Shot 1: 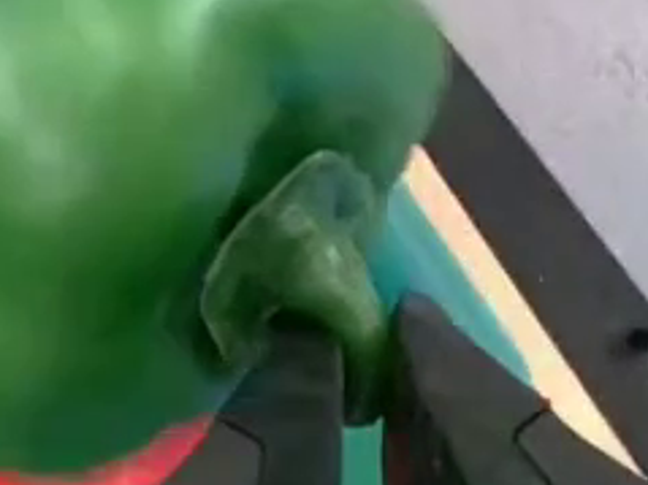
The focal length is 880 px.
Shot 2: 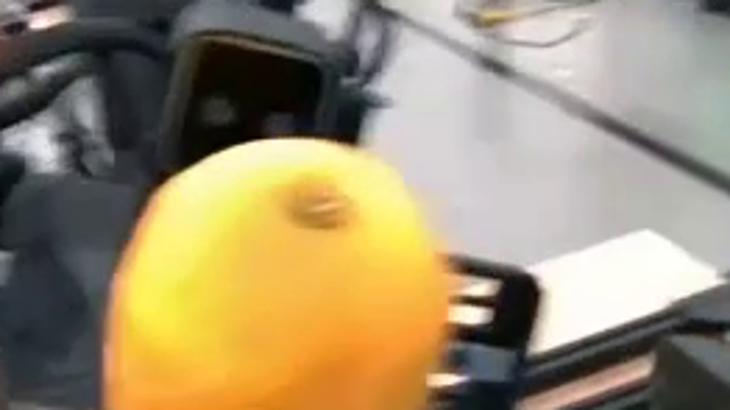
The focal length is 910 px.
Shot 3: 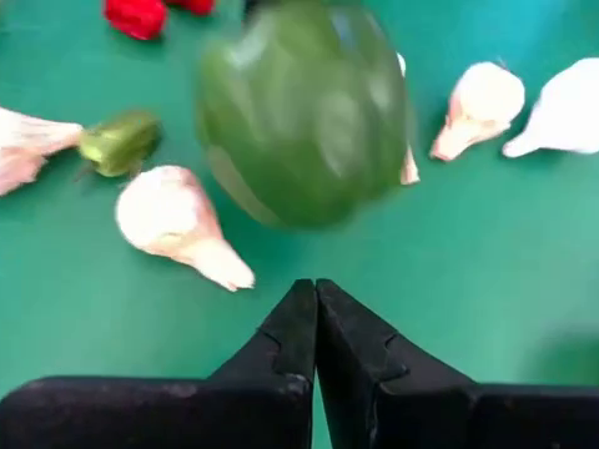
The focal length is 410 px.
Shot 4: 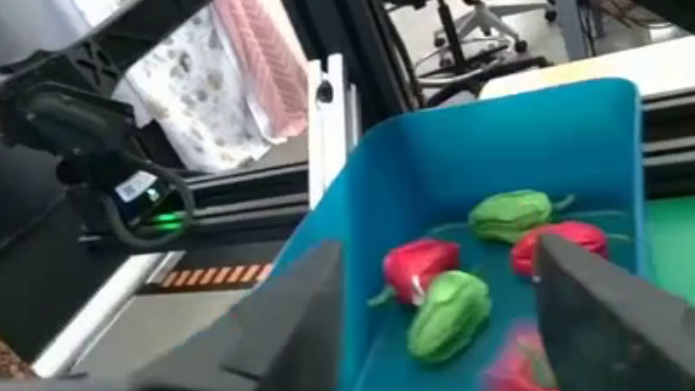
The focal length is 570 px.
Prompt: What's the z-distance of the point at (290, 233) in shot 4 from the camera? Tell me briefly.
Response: The depth is 13.9 inches.

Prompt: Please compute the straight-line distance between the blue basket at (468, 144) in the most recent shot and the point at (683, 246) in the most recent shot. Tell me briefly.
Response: Approximately 4.1 inches.

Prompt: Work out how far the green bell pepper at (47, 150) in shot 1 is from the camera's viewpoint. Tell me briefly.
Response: Estimated at 3.5 inches.

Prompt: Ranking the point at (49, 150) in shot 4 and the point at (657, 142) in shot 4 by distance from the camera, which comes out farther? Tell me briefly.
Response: The point at (49, 150) in shot 4.

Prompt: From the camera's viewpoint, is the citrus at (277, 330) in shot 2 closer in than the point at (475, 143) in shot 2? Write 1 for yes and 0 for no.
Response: 1

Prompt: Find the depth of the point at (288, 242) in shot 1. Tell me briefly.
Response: Maybe 4.0 inches.

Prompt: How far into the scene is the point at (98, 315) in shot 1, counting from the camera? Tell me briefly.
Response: Roughly 3.9 inches from the viewpoint.

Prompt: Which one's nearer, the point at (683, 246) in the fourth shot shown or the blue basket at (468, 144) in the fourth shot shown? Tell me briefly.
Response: Looks like the point at (683, 246) in the fourth shot shown.

